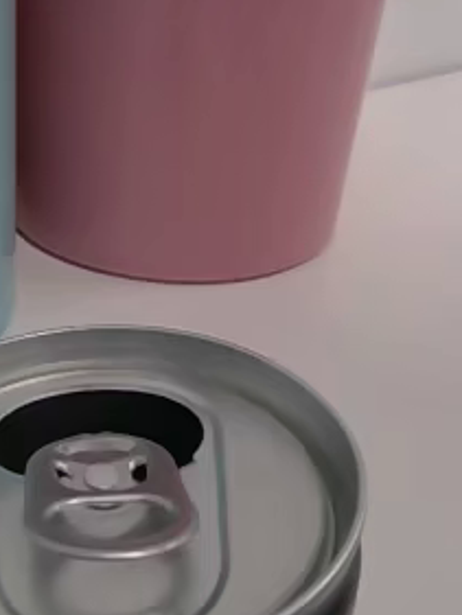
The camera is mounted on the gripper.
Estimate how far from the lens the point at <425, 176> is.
Around 47.0 centimeters
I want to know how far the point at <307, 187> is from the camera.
Around 35.0 centimeters
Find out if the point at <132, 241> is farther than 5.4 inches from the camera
Yes
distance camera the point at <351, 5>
Around 32.0 centimeters
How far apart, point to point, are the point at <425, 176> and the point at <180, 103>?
Around 20.0 centimeters
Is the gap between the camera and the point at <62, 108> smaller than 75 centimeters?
Yes
